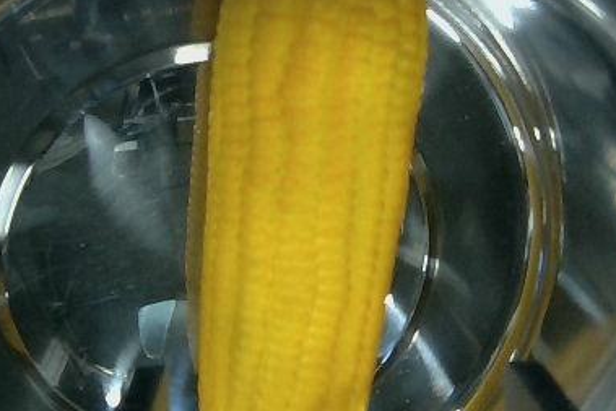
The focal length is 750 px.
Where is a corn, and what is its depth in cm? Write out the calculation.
Position in the image: (319, 67)
Endpoints: (205, 221), (395, 244)
Span in the image = √((395 − 205)² + (244 − 221)²) = 191 px
Physical span ≈ 4.1 cm
Depth = focal length × physical span / span in the image = 750 × 4.1 / 191 = 16.1 cm
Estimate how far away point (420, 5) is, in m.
0.153
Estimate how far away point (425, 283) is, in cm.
25.3
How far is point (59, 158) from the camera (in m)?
0.235
